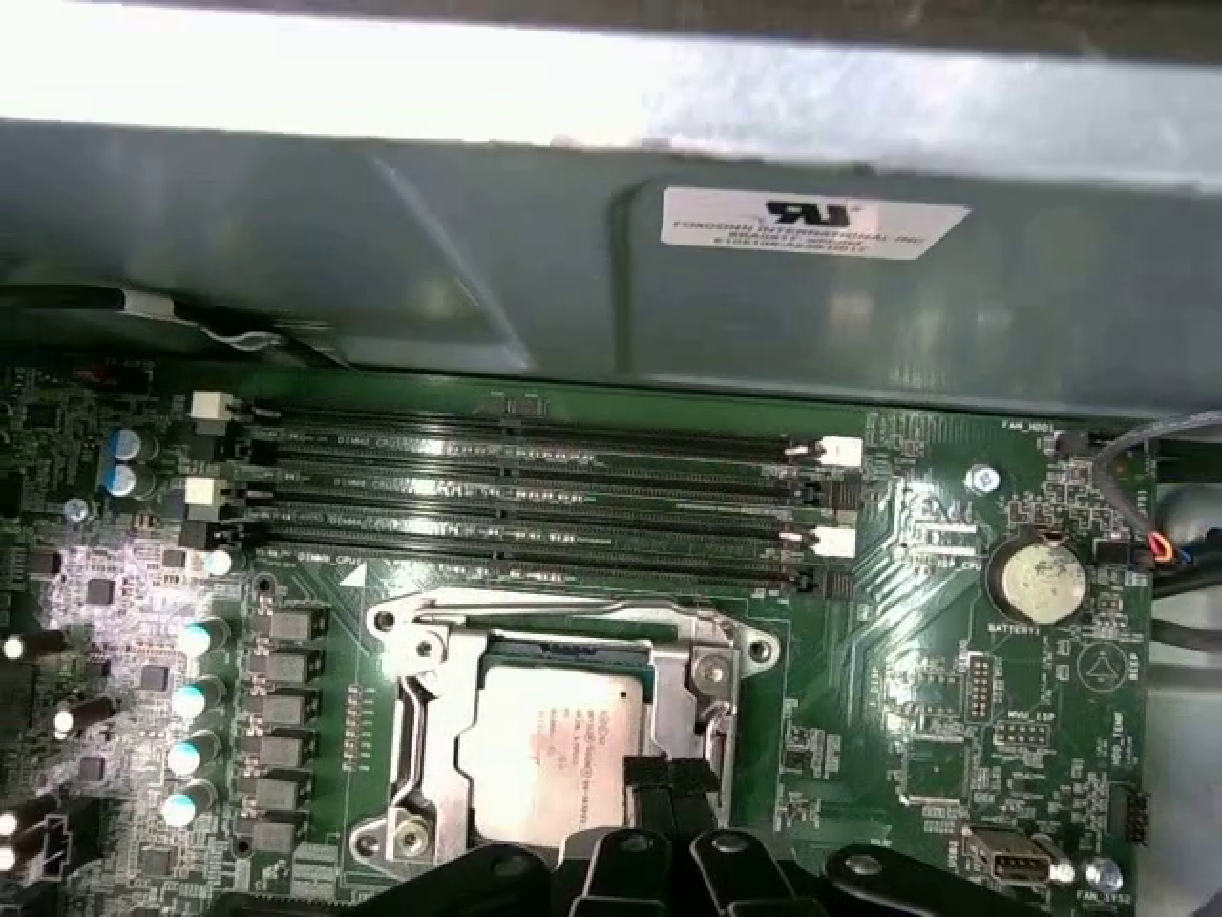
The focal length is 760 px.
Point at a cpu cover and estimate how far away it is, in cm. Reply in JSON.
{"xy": [430, 719], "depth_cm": 18.3}
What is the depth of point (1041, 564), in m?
0.180
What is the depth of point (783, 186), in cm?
7.1
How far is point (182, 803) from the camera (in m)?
0.182
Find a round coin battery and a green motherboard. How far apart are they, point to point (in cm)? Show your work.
Round coin battery: pixel (1043, 577), depth: about 18.0 cm
Green motherboard: pixel (917, 631), depth: about 18.7 cm
Gap across the image: about 3.1 cm
Depth gap = 18.7 - 18.0 = 0.7 cm
Straight-line distance = sqrt(gap across the image^2 + depth gap^2) = sqrt(3.1^2 + 0.7^2) = 3.2 cm
